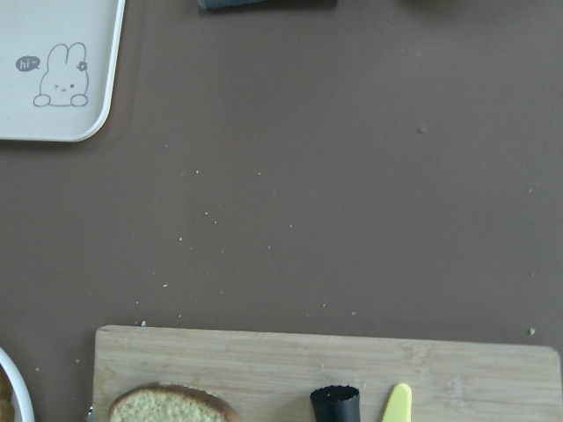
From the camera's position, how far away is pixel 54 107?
0.379m

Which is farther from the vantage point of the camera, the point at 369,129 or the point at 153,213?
the point at 153,213

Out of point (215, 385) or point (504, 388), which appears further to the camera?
point (215, 385)

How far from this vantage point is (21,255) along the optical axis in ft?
1.212

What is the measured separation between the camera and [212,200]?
13.21 inches

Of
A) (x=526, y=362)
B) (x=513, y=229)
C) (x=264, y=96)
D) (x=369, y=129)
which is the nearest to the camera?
(x=526, y=362)

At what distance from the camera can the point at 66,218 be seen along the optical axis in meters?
0.364

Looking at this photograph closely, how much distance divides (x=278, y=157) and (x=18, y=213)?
251 mm

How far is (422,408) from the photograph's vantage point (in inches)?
10.60

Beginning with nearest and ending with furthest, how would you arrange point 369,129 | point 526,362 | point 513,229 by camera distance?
point 526,362, point 513,229, point 369,129

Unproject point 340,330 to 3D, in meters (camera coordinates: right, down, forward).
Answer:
(0.043, 0.089, 0.300)

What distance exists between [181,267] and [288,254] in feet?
0.295

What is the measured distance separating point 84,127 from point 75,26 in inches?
4.05

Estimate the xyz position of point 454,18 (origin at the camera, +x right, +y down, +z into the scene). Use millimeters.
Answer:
(131, -146, 310)

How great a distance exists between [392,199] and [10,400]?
0.363 metres

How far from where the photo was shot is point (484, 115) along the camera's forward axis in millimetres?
296

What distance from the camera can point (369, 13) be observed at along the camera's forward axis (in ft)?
1.066

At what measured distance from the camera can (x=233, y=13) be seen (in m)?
0.352

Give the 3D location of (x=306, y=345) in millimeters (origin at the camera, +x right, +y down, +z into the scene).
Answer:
(17, 97, 290)

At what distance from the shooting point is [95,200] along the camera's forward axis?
0.360m

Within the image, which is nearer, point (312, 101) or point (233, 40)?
point (312, 101)

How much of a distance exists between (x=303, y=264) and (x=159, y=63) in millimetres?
218

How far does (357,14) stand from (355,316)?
238 millimetres
